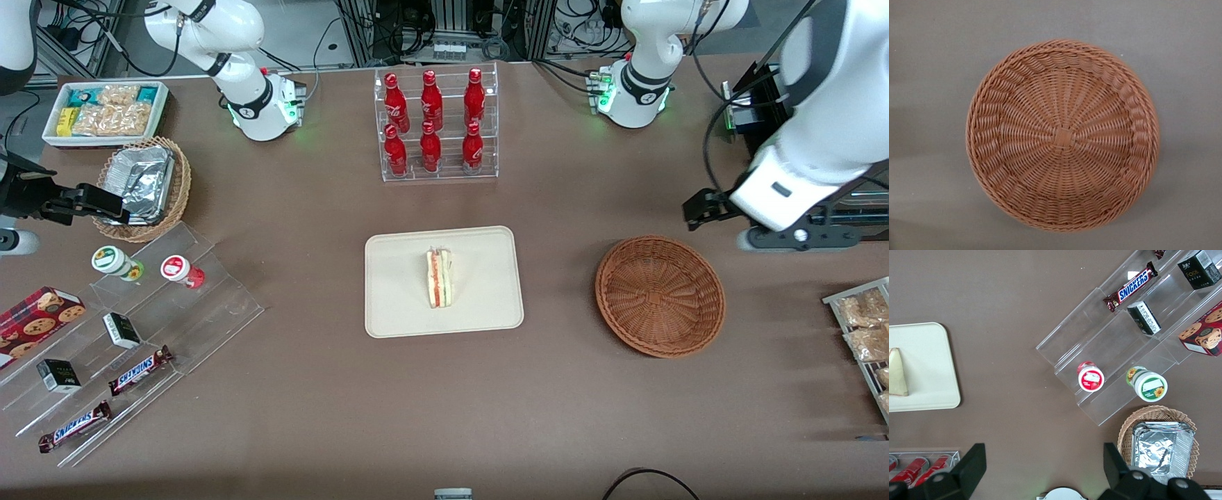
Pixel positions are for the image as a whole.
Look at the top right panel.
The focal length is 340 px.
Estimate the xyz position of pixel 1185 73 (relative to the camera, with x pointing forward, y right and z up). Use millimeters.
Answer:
(518, 204, 82)

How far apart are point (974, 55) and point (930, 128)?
147 millimetres

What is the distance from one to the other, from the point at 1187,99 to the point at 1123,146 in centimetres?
12.6

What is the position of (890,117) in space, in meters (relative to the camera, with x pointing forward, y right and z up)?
(0.601, -0.276, 0.011)

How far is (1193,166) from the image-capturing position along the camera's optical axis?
20.96 inches

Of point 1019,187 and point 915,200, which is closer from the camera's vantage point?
point 1019,187

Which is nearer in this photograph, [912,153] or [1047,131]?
[1047,131]

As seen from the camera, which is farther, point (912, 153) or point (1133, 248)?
point (912, 153)

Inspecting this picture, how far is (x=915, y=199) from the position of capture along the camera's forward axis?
61.4cm

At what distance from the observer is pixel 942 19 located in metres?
0.567

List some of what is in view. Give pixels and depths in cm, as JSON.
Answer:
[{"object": "basket", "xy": [1062, 137], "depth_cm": 54.7}]

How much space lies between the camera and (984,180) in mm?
535

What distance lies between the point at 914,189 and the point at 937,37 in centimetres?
26.4

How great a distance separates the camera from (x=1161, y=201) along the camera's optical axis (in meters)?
0.548

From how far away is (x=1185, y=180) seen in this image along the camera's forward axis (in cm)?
53.7

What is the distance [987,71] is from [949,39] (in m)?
0.077

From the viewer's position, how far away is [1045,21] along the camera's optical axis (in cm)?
54.2

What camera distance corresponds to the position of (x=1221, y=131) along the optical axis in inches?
20.46
